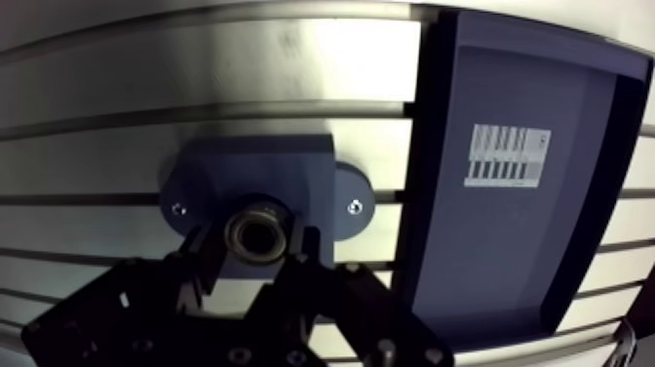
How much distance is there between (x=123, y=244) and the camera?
0.22 meters

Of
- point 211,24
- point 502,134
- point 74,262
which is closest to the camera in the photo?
point 211,24

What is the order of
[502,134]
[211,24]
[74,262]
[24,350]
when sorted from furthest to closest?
[24,350]
[74,262]
[502,134]
[211,24]

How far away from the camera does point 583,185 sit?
0.20 meters

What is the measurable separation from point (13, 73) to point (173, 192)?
0.13 metres

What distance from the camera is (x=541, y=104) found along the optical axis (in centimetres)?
17.2

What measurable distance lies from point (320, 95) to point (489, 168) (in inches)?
3.92

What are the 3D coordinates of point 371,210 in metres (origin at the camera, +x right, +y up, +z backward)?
(0.026, -0.009, -0.197)

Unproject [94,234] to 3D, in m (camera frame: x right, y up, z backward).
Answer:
(-0.154, -0.028, -0.216)

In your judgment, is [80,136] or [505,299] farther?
[505,299]

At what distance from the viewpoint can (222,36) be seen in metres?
0.16

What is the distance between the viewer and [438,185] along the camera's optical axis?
167mm

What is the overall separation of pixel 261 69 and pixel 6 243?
255 mm

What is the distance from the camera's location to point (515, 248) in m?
0.22

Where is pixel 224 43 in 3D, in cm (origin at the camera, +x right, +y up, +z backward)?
(-4.7, 7.1, -16.3)

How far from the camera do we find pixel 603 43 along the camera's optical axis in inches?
5.27

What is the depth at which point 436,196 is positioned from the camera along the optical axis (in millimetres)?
169

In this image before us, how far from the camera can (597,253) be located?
0.774 ft

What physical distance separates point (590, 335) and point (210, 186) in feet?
1.24

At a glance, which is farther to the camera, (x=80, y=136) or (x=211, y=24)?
(x=80, y=136)

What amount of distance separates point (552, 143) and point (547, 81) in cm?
3.7

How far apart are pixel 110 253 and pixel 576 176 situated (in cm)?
30.7

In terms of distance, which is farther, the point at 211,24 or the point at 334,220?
the point at 334,220
